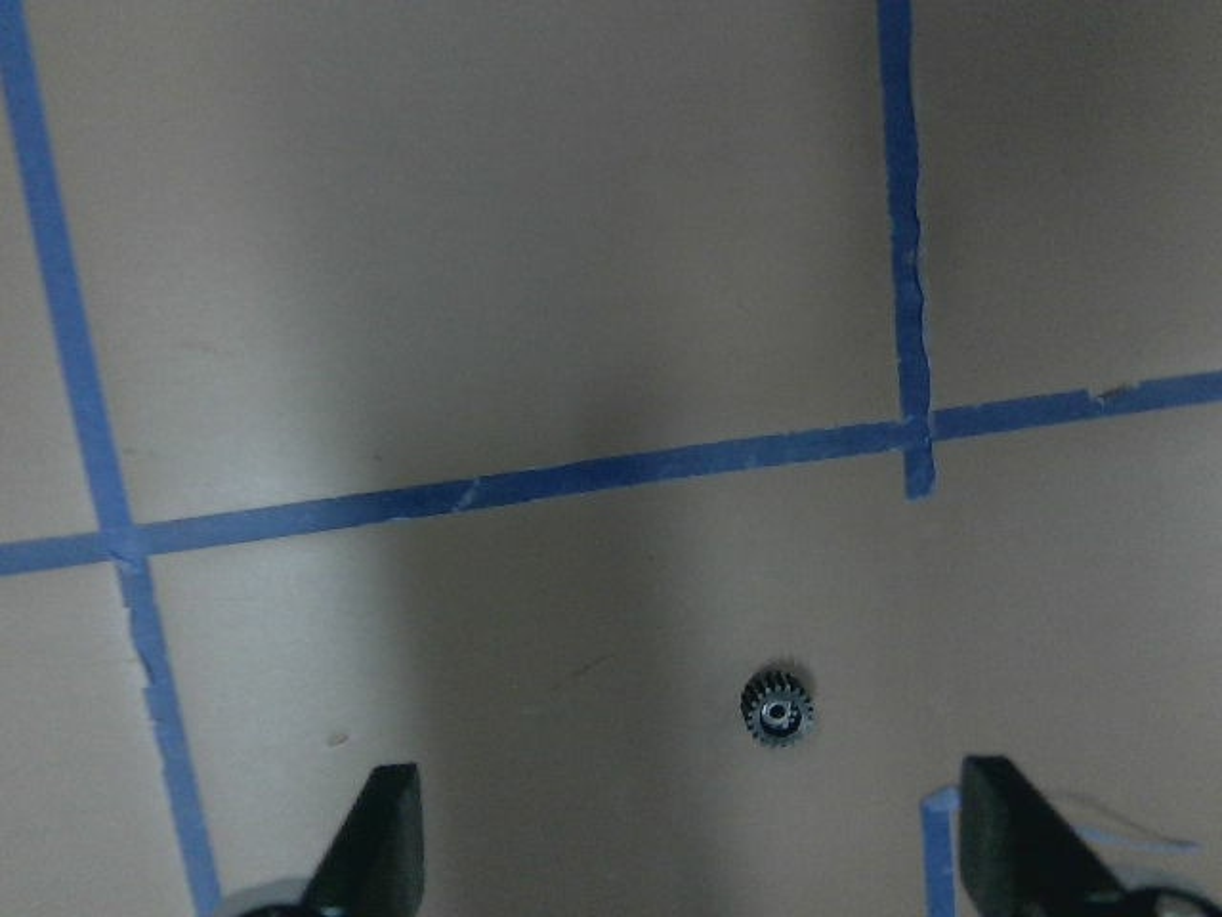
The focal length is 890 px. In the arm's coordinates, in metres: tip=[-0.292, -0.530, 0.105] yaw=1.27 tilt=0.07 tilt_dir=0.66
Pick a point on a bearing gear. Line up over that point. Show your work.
Bearing gear: pixel (778, 707)
Spot straight below the gripper: (635, 586)
Offset right in the picture ≈ 0.046 m
Offset up in the picture ≈ -0.042 m
Picture right, in the arm's axes = (cos(yaw), sin(yaw)) = (cos(1.27), sin(1.27)) = (0.296, 0.955)
Picture up, in the arm's axes = (-sin(yaw), cos(yaw)) = (-0.955, 0.296)
Move = offset right · picture right + offset up · picture up = 0.046 · (0.296, 0.955) + (-0.042) · (-0.955, 0.296) = (0.054, 0.031) m
New position = tip + move = (-0.292, -0.530) + (0.054, 0.031) = (-0.238, -0.499) m
Distance to move = √(0.054² + 0.031²) = 0.062 m
Lined up already (within 0.02 m)? 0.062 ≥ 0.02, so no
